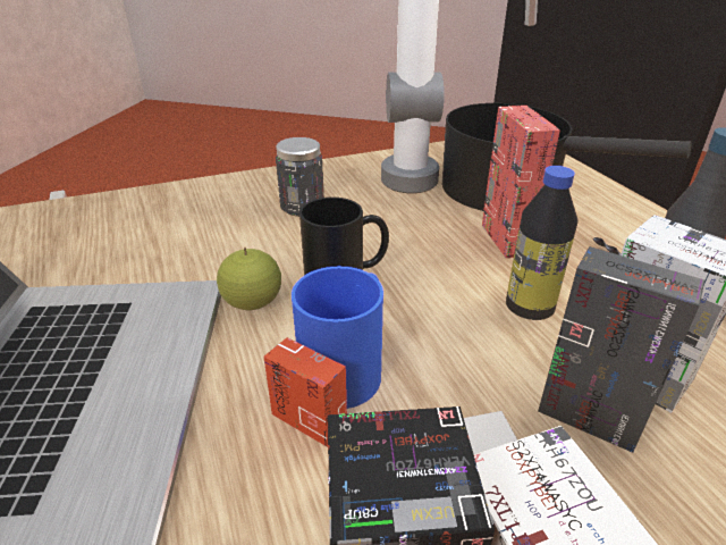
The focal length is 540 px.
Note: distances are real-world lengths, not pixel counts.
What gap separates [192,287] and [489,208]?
42.3cm

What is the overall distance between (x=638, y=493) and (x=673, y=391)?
0.113 metres

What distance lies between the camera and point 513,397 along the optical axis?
531 mm

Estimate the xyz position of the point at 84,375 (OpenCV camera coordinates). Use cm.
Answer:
(-27.5, 10.1, 54.3)

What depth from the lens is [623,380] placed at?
44.5 centimetres

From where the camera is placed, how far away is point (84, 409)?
0.509m

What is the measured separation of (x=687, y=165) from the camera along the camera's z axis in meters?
1.398

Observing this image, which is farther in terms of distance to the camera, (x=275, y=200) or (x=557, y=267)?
(x=275, y=200)

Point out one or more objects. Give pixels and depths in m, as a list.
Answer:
- bottle (543, 248): 0.574 m
- box (516, 172): 0.676 m
- mug (339, 237): 0.601 m
- jar (298, 173): 0.788 m

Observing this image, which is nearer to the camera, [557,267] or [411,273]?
[557,267]

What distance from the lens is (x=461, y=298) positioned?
26.19 inches

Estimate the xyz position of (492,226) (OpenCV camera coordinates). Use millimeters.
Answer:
(188, -67, 771)

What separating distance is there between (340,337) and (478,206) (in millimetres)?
463

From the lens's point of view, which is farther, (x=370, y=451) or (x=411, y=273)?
(x=411, y=273)

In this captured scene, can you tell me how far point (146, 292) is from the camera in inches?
25.86

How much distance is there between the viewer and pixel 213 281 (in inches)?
26.60

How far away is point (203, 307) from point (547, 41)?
162.2 cm

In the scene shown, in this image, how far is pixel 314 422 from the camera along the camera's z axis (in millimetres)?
476
